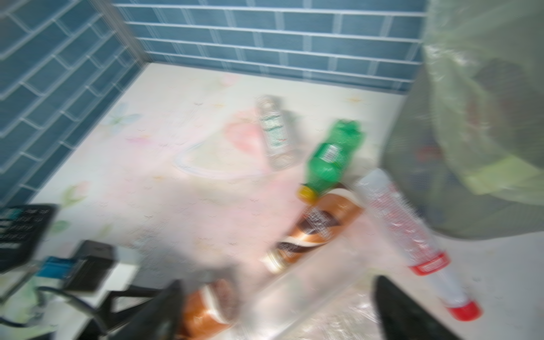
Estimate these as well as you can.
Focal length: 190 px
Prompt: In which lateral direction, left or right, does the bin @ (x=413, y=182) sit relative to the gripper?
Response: Right

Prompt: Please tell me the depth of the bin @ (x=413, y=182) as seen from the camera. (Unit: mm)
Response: 267 millimetres

